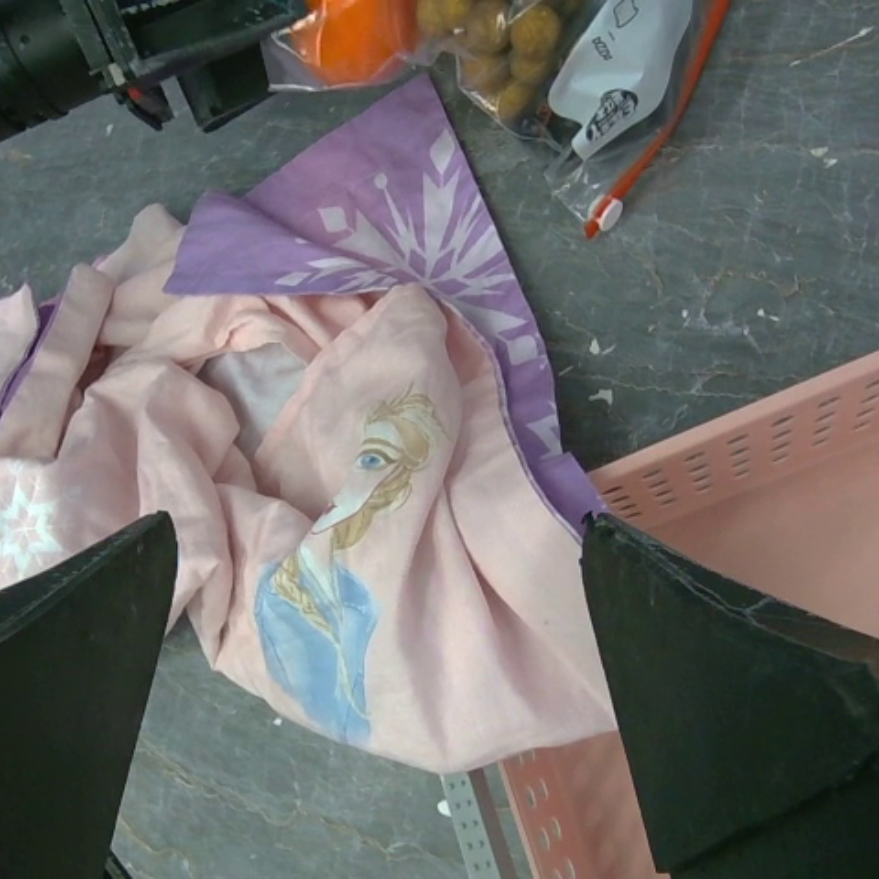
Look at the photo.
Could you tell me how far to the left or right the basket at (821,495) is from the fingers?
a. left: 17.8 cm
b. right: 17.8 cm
b.
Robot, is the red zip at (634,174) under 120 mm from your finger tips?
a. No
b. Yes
a.
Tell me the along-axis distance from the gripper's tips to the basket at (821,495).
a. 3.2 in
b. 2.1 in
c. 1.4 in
a.
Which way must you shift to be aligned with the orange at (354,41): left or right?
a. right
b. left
b.
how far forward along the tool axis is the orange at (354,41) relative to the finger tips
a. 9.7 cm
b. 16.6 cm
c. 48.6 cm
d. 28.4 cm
d.
